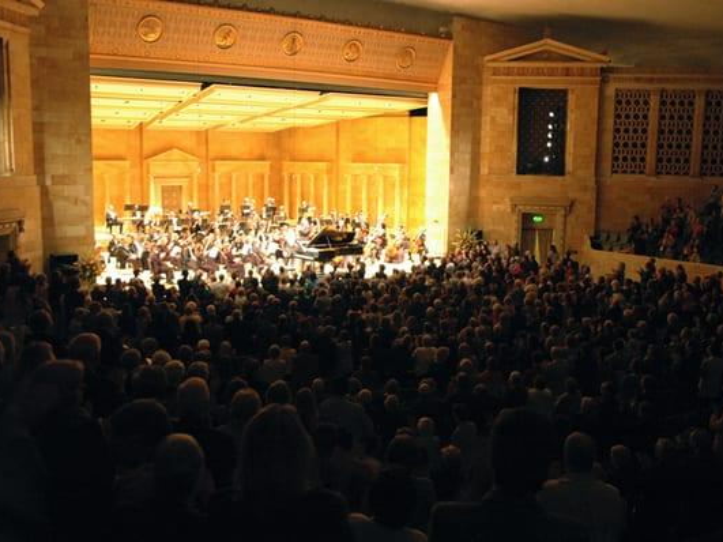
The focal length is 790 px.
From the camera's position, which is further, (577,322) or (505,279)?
(505,279)

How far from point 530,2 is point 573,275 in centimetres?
863

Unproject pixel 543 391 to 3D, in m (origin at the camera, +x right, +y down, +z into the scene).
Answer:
(1.54, 1.02, 6.67)

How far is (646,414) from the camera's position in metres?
6.22

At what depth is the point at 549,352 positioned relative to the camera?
8.93 m

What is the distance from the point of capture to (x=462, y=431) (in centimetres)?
565

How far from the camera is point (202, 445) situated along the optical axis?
416cm

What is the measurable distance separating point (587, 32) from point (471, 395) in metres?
20.8

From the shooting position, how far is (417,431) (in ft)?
18.5

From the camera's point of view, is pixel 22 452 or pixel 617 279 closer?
pixel 22 452

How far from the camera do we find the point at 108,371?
20.3 ft

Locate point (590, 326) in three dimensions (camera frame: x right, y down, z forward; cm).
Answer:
(289, 70, 1000)

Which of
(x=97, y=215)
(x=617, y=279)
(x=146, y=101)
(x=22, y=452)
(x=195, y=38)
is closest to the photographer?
(x=22, y=452)

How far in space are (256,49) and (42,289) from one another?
11172mm

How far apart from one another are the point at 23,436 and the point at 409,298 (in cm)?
958

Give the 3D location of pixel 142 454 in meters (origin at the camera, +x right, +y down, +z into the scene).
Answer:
(-0.93, 0.78, 3.36)

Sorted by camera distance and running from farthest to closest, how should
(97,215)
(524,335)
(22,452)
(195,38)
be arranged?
1. (97,215)
2. (195,38)
3. (524,335)
4. (22,452)

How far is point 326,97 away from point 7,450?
21.9 meters

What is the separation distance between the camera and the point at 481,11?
22552 millimetres

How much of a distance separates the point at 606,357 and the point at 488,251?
1394cm

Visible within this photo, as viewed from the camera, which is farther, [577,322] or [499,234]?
[499,234]

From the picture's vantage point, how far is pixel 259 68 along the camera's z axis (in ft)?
66.8

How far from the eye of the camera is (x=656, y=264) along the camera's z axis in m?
18.7
